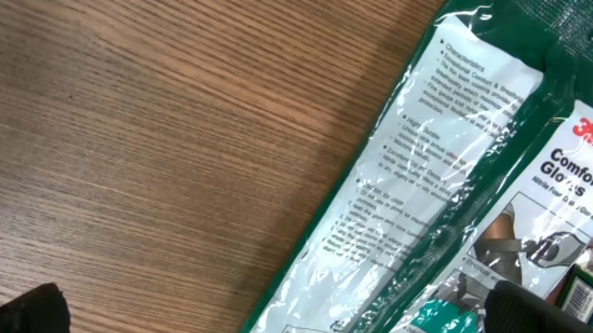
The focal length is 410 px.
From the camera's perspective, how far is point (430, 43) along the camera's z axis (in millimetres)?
171

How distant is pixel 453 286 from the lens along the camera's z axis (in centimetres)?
20.5

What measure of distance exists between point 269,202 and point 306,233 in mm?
23

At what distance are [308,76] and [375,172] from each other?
51mm

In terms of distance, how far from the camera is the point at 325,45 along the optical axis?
17.6cm

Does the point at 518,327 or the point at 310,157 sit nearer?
the point at 518,327

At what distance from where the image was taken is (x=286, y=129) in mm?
184

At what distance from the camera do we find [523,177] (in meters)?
0.188

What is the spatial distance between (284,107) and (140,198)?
0.078 metres

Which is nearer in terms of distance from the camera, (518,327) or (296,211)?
(518,327)

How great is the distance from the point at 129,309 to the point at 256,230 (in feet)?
0.251

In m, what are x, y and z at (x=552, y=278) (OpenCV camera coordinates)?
(0.127, 0.056, 0.206)

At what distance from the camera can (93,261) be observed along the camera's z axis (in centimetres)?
18.9

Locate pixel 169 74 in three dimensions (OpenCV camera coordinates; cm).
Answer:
(-5.4, -3.9, 16.9)

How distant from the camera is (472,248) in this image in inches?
7.80

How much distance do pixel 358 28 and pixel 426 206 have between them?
86 mm

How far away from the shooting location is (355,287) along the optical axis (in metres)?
0.200

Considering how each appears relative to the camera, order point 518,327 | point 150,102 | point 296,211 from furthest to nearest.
point 296,211 → point 150,102 → point 518,327

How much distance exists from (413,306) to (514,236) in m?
0.059

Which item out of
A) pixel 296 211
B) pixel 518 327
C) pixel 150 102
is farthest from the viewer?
pixel 296 211

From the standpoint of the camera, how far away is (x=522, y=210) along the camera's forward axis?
192mm

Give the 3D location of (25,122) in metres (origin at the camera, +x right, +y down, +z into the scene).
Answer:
(-0.115, -0.019, 0.166)
